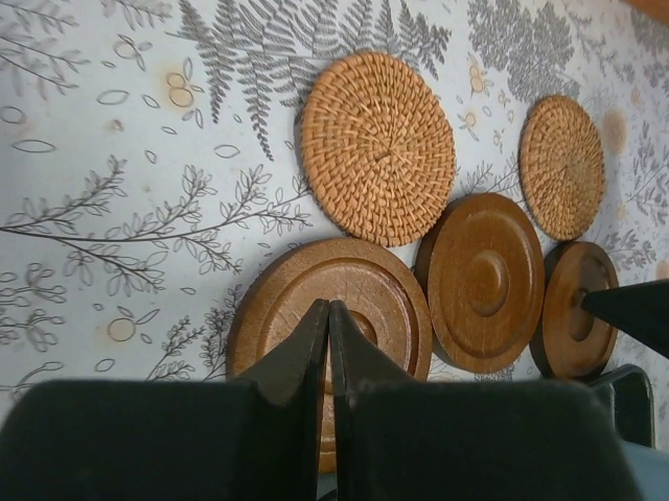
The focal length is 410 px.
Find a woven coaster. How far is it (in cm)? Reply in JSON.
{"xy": [377, 133], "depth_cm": 20.5}
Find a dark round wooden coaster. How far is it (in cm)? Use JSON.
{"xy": [479, 263], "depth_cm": 24.7}
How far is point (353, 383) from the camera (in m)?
0.075
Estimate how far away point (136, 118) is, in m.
0.152
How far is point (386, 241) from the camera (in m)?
0.209
